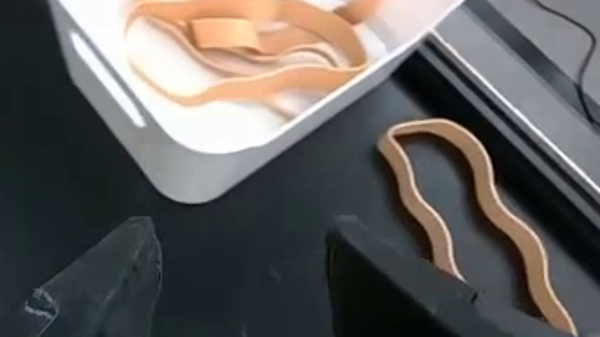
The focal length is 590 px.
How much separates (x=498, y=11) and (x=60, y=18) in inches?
65.06

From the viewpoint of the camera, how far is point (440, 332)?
7.1 cm

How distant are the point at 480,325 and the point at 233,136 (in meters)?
0.261

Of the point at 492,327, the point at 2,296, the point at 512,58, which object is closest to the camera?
the point at 492,327

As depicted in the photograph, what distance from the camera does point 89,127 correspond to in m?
0.309

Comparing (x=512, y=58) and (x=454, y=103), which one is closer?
(x=454, y=103)

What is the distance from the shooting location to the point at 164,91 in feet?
1.034

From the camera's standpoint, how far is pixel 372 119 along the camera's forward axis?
1.201 ft

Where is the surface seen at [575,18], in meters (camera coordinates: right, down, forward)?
(0.770, -0.428, 1.806)

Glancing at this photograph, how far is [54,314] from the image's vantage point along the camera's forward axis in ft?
0.211

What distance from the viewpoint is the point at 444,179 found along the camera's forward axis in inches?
14.27

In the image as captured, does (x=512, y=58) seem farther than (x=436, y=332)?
Yes

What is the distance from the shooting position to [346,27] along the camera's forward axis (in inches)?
13.99

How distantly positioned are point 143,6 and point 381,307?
11.00 inches

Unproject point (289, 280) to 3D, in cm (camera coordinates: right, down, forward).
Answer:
(-0.7, 5.7, 30.7)

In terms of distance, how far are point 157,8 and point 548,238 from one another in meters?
0.260

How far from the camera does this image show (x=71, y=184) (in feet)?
0.957

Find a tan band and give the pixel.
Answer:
[469, 217]
